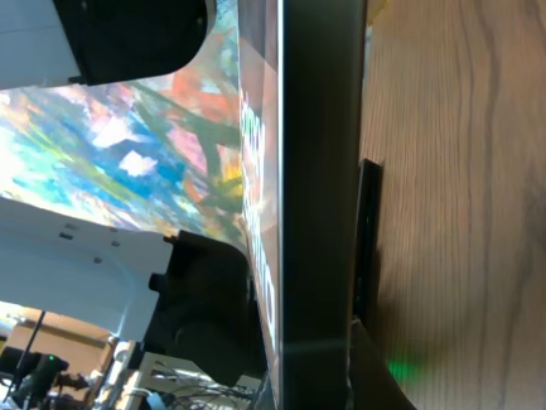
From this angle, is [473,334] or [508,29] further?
[508,29]

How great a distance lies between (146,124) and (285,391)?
1.124 metres

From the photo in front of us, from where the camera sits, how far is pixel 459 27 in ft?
1.303

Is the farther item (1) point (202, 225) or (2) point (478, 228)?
(1) point (202, 225)

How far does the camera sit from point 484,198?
27.3cm

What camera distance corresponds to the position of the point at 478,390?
220mm

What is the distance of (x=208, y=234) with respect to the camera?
1.551 meters

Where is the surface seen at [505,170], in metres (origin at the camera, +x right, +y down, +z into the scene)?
(0.159, -0.023, 0.265)

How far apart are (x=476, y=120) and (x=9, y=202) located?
34.3cm

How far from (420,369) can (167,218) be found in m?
1.356

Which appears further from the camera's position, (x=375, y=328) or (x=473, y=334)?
(x=375, y=328)

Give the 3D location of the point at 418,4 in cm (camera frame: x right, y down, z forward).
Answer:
(19.2, -26.5, 51.9)

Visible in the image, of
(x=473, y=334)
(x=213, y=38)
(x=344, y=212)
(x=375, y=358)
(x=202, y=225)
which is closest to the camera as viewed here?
(x=344, y=212)

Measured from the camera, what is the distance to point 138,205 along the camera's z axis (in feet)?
4.903

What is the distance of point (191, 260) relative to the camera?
0.309 meters

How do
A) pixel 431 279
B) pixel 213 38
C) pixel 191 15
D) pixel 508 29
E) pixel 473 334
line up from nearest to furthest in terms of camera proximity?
pixel 191 15
pixel 473 334
pixel 431 279
pixel 508 29
pixel 213 38

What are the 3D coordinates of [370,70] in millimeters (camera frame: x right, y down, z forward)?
(144, -199, 588)

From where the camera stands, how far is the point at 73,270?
0.872 feet

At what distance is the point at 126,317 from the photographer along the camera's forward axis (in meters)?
0.271

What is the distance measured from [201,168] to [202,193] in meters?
0.134

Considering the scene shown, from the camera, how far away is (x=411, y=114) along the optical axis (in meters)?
0.420

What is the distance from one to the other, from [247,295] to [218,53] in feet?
2.181

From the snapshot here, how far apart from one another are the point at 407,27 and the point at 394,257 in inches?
13.25
